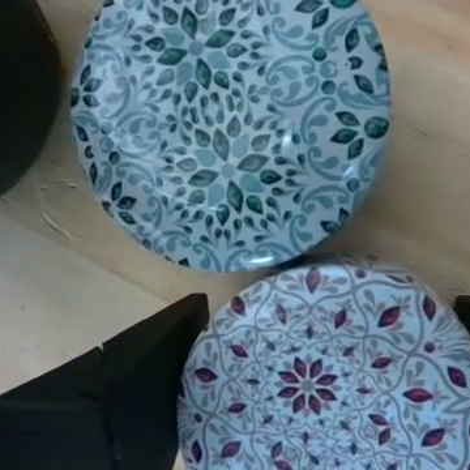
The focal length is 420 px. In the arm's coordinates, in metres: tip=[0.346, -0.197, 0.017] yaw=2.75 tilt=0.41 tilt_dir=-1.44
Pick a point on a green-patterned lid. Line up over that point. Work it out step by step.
Green-patterned lid: pixel (233, 124)
Where the gripper would land: (333, 313)
Offset right in the image: about -0.013 m
Offset up in the image: about 0.040 m
Image right, in the arm's axes = (cos(yaw), sin(yaw)) = (cos(2.75), sin(2.75)) = (-0.924, 0.382)
Image up, in the arm's axes = (-sin(yaw), cos(yaw)) = (-0.382, -0.924)
Move = offset right * image right + offset up * image up = -0.013 * (-0.924, 0.382) + 0.040 * (-0.382, -0.924) = (-0.003, -0.042) m
Target = tip + move = (0.346, -0.197) + (-0.003, -0.042) = (0.343, -0.239) m
Length of the move = sqrt((-0.003)^2 + (-0.042)^2) = 0.042 m
Lined up before the move (within 0.02 m)? 0.042 >= 0.02, so no
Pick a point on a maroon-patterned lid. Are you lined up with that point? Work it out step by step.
Maroon-patterned lid: pixel (338, 372)
Where the gripper would land: (333, 313)
Offset right in the image: about 0.005 m
Offset up in the image: about -0.004 m
Image right, in the arm's axes = (cos(yaw), sin(yaw)) = (cos(2.75), sin(2.75)) = (-0.924, 0.382)
Image up, in the arm's axes = (-sin(yaw), cos(yaw)) = (-0.382, -0.924)
Move = offset right * image right + offset up * image up = 0.005 * (-0.924, 0.382) + (-0.004) * (-0.382, -0.924) = (-0.003, 0.006) m
Target = tip + move = (0.346, -0.197) + (-0.003, 0.006) = (0.343, -0.191) m
Length of the move = sqrt((-0.003)^2 + 0.006^2) = 0.007 m
Lined up (within 0.02 m)? 0.007 < 0.02, so yes
